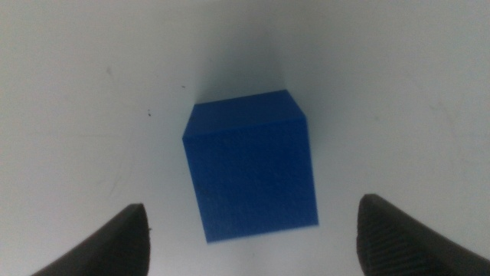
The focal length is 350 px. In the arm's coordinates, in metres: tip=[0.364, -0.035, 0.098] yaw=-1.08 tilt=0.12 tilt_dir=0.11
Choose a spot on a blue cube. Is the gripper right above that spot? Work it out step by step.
Blue cube: pixel (246, 137)
Spot straight below the gripper: (256, 203)
Error right in the image ≈ -0.002 m
Error up in the image ≈ 0.026 m
Image right, in the arm's axes = (cos(yaw), sin(yaw)) = (cos(-1.08), sin(-1.08)) = (0.471, -0.882)
Image up, in the arm's axes = (-sin(yaw), cos(yaw)) = (0.882, 0.471)
Move = error right × image right + error up × image up = -0.002 × (0.471, -0.882) + 0.026 × (0.882, 0.471) = (0.022, 0.014) m
New position = tip + move = (0.364, -0.035) + (0.022, 0.014) = (0.386, -0.021) m
Length of the move = √(0.022² + 0.014²) = 0.026 m
Lined up (within 0.02 m)? 0.026 ≥ 0.02, so no
